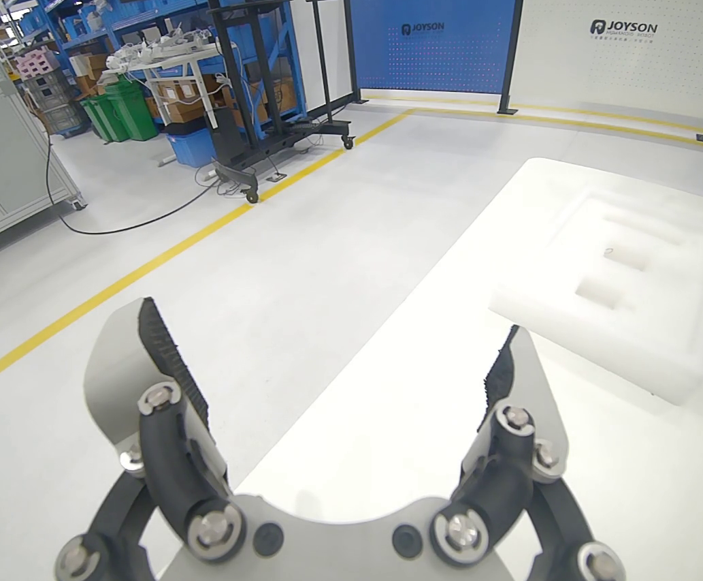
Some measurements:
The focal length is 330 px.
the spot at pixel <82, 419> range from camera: 980 millimeters
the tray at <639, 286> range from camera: 362 millimeters
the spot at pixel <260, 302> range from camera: 1334 millimeters
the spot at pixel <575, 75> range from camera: 2450 millimeters
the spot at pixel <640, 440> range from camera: 269 millimeters
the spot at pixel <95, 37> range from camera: 2852 millimeters
